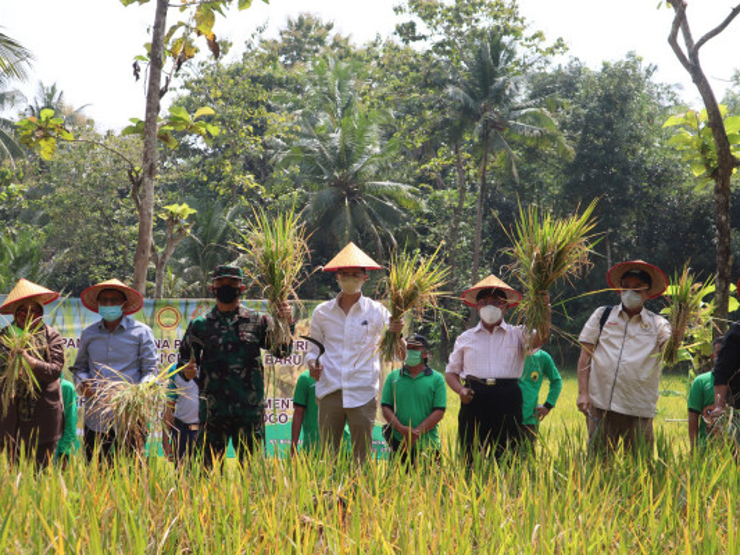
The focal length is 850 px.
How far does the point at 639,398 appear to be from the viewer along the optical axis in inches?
203

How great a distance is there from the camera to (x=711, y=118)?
614cm

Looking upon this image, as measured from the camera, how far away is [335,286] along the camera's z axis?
30417 mm

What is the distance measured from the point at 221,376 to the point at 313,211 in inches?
814

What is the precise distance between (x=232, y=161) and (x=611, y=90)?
1193cm

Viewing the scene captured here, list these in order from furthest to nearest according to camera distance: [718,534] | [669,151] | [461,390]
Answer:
[669,151] > [461,390] > [718,534]

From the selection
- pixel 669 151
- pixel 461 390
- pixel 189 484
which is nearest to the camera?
pixel 189 484

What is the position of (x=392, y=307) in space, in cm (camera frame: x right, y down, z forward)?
(13, 18, 502)

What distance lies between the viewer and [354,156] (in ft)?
84.7

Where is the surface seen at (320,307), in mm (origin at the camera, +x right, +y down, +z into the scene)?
(-313, 187, 5319)

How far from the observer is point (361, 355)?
531 centimetres

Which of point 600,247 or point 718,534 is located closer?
point 718,534

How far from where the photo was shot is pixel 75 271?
99.7 ft

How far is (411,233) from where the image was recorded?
91.1 ft

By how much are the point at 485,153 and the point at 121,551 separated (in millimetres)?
23872

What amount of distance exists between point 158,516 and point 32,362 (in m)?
1.95

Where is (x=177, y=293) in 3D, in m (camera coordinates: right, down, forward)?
(-5.95, 0.49, 26.18)

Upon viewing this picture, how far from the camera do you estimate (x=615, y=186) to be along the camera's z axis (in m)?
26.0

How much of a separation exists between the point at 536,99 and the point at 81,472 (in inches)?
1035

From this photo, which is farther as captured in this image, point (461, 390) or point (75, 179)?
point (75, 179)

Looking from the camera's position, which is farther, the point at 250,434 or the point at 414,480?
the point at 250,434

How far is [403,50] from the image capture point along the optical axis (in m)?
28.4

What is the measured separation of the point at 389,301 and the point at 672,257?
2317 centimetres
